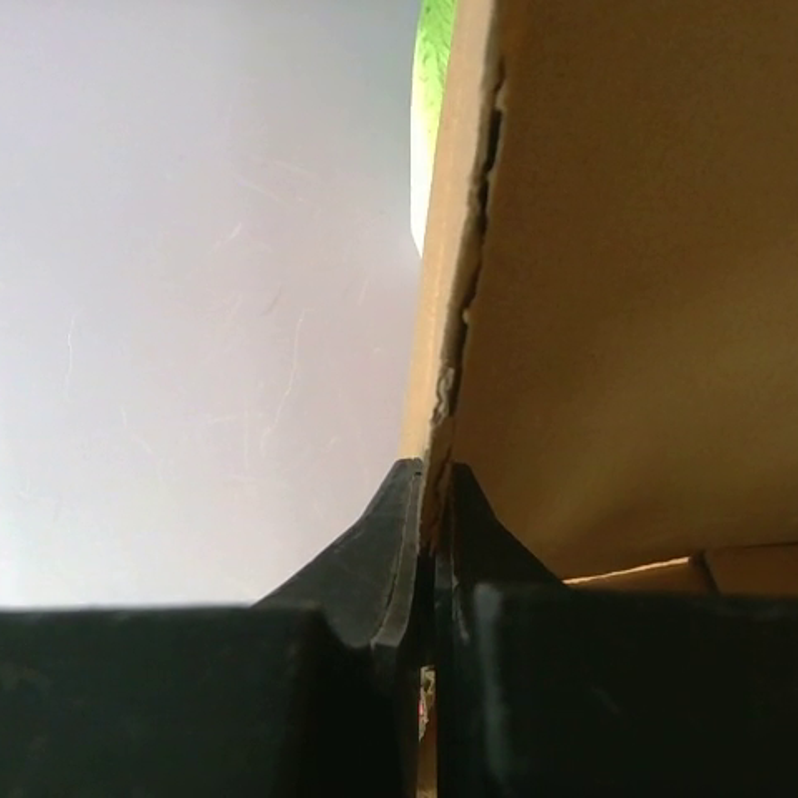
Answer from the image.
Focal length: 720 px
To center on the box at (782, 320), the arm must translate right.
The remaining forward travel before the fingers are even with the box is 0.054 m.
